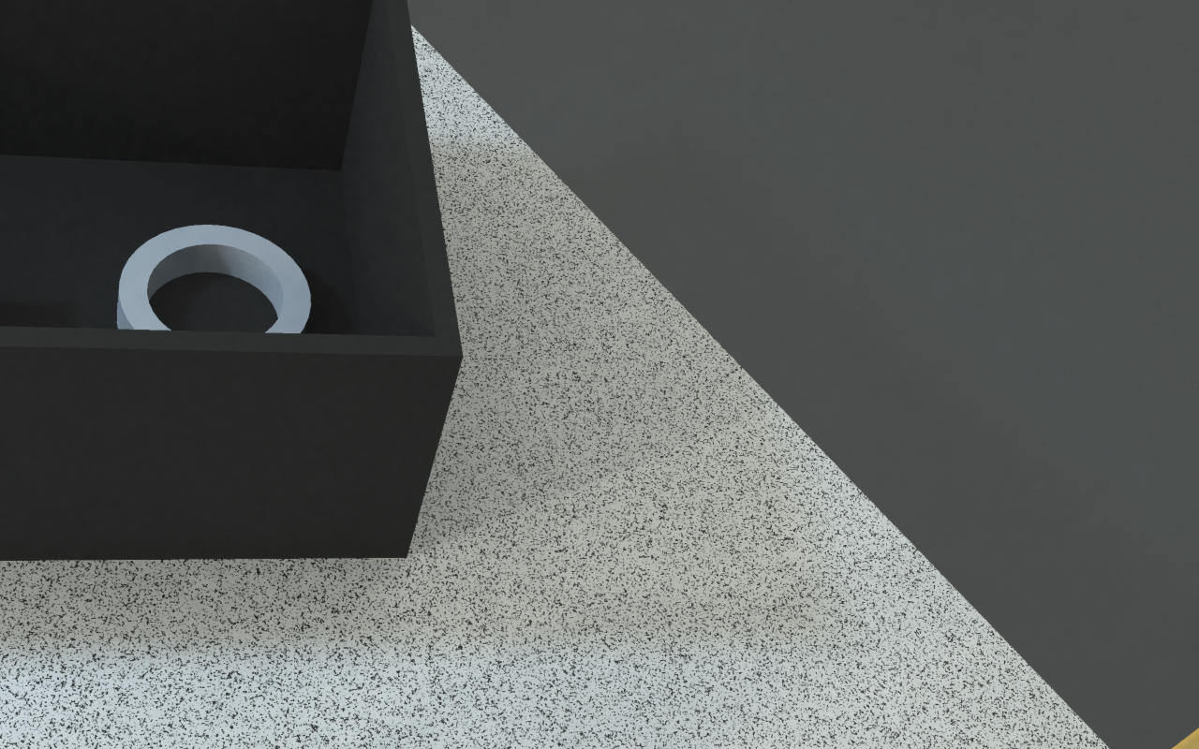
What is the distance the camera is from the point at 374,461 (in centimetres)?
99.7

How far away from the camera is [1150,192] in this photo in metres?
2.520

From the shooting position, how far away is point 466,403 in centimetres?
114.7

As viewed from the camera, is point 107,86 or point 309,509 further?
point 107,86

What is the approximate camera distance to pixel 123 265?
115.0 centimetres

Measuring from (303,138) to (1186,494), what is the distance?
1.314 metres

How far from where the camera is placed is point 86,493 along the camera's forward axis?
3.211ft

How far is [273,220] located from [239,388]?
28.5cm

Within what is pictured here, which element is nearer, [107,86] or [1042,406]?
[107,86]

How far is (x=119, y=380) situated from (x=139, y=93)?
30.2 centimetres

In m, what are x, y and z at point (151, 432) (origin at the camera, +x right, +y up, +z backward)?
(-0.214, -0.027, -0.949)

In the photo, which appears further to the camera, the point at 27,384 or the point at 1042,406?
the point at 1042,406

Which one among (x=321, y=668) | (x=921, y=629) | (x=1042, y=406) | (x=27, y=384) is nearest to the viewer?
(x=27, y=384)

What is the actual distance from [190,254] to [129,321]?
0.069 metres

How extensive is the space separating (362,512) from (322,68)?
292 mm

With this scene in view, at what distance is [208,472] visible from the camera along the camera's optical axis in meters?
0.981

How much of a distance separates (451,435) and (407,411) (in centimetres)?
16.1

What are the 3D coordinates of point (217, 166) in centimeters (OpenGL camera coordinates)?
(-23.4, 12.8, -121.8)

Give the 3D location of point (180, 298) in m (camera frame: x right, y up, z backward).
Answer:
(-0.241, 0.044, -1.144)

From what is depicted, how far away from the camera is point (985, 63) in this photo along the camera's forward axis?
261.3cm

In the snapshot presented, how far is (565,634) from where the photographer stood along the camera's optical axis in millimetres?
1062

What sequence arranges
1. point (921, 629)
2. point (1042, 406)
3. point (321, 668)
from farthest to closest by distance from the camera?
point (1042, 406)
point (921, 629)
point (321, 668)

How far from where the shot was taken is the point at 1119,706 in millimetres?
1985
